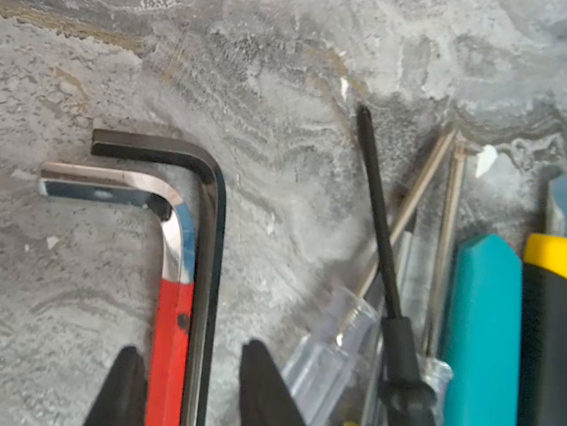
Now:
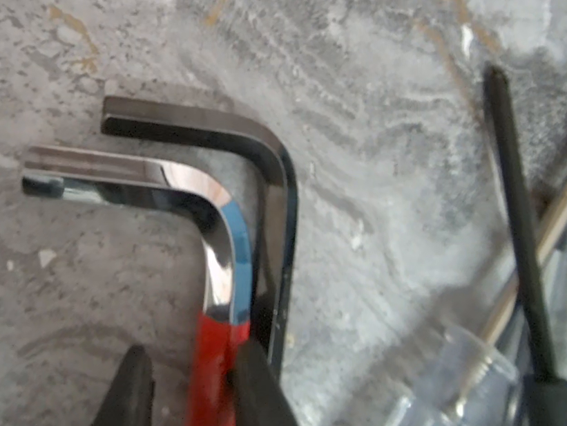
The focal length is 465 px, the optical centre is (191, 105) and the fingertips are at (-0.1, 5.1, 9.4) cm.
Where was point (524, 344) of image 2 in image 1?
[381, 294]
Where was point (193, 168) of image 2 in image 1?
[155, 178]
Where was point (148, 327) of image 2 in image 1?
[124, 291]
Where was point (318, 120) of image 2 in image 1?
[241, 144]
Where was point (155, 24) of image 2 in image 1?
[128, 79]
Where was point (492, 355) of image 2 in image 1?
[361, 303]
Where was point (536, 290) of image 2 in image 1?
[388, 258]
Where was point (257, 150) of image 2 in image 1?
[199, 165]
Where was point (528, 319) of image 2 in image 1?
[383, 277]
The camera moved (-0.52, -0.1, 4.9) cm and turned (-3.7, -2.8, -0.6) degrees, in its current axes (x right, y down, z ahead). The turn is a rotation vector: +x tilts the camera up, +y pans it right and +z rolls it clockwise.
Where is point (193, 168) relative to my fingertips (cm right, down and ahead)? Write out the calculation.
In image 1: (155, 178)
Lens distortion: small, but non-square pixels can throw off triangulation
Depth by eye ≈ 10.1 cm
Right of the camera = (x - centre x) × depth / focal length = (193 - 191) × 10.1 / 465 = 0.0 cm
Down from the camera = (y - centre y) × depth / focal length = (168 - 105) × 10.1 / 465 = 1.4 cm
From the fingertips = (right, down, depth) - fingertips = (0.0, 1.4, 10.1) - (-0.1, 5.1, 9.4) = (0.1, -3.7, 0.7) cm
Between the fingers? no
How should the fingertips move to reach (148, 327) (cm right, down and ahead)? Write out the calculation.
In image 1: (124, 291)
Lens distortion: small
With the camera's turn undone = (124, 291) rotated by (3.7, 2.8, 0.6) degrees = (147, 255)
Shift in y = 255 - 327 = -72 px
Pixels from centre = 255 - 105 = 150 px
Depth = (focal length × move down - pixels from centre × move ahead) / shift = (465 × (-0.1) - 150 × 4.9) / (-72) = (-46.5 - 735) / (-72) = -781.5 / (-72) = 10.9 cm
Right of the camera ≈ -1.0 cm
Down from the camera ≈ 4.9 cm
From the fingertips = (right, down, depth) - fingertips = (-1.0, 4.9, 10.9) - (-0.1, 5.1, 9.4) = (-0.9, -0.2, 1.5) cm
Between the fingers? maybe
